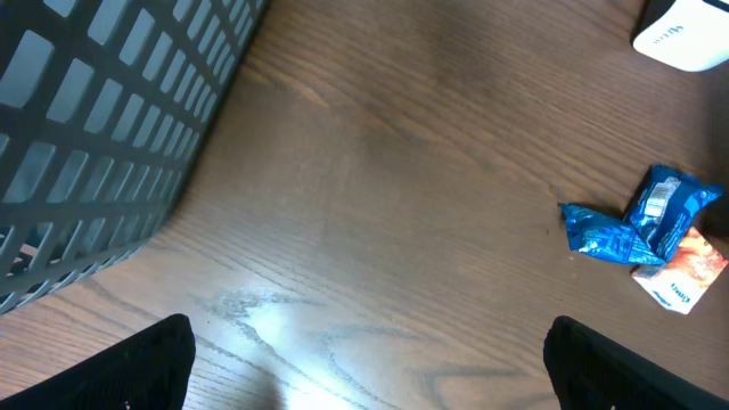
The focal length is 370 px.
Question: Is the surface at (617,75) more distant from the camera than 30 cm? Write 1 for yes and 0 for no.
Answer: 1

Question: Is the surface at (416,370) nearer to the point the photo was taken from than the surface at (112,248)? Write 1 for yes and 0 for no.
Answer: 0

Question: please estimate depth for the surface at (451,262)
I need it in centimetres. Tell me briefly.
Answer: Along the camera's viewing axis, the surface at (451,262) is 37.5 cm out.

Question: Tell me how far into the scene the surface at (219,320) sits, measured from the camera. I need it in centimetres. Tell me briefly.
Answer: The distance from the camera to the surface at (219,320) is 35.3 cm.

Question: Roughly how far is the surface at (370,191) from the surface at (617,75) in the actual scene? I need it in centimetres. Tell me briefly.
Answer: Measured in 3D, the distance from the surface at (370,191) to the surface at (617,75) is 29.8 cm.

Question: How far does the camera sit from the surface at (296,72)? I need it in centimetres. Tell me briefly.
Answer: From where the picture was taken, the surface at (296,72) is about 36.3 cm away.

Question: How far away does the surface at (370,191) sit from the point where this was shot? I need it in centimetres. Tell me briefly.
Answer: From the lens, the surface at (370,191) is about 36.8 cm away.

